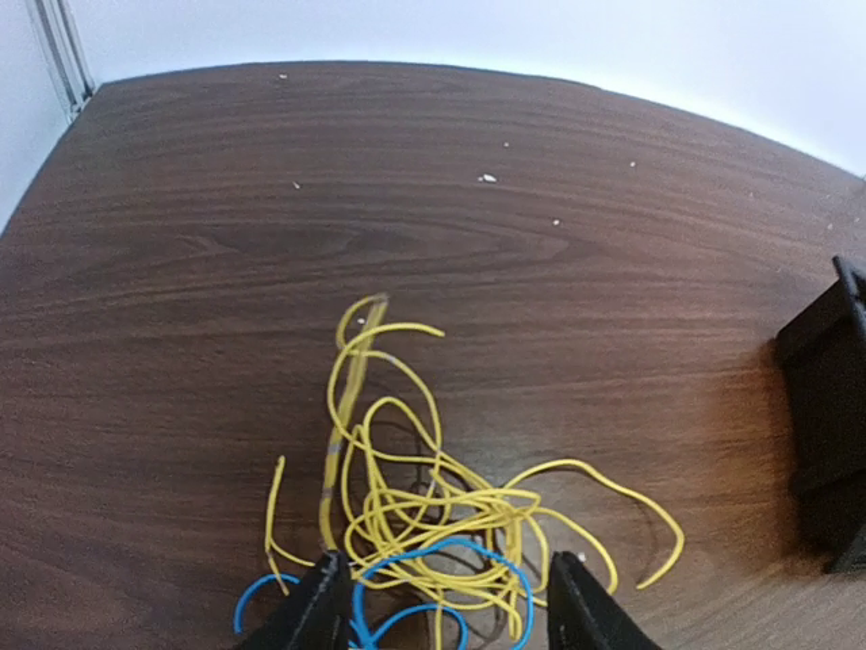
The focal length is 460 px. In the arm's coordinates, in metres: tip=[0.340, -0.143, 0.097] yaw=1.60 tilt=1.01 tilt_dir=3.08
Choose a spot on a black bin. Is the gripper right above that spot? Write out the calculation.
Black bin: pixel (822, 344)
Going straight down, the gripper lands at: (417, 586)
Error right in the picture ≈ 0.240 m
Error up in the picture ≈ 0.111 m
Picture right, in the arm's axes = (cos(yaw), sin(yaw)) = (cos(1.60), sin(1.60)) = (-0.029, 1.000)
Picture up, in the arm's axes = (-sin(yaw), cos(yaw)) = (-1.000, -0.029)
Move = error right · picture right + error up · picture up = 0.240 · (-0.029, 1.000) + 0.111 · (-1.000, -0.029) = (-0.118, 0.237) m
New position = tip + move = (0.340, -0.143) + (-0.118, 0.237) = (0.222, 0.094) m
Length of the move = √((-0.118)² + 0.237²) = 0.265 m
Lined up (within 0.02 m)? 0.265 ≥ 0.02, so no
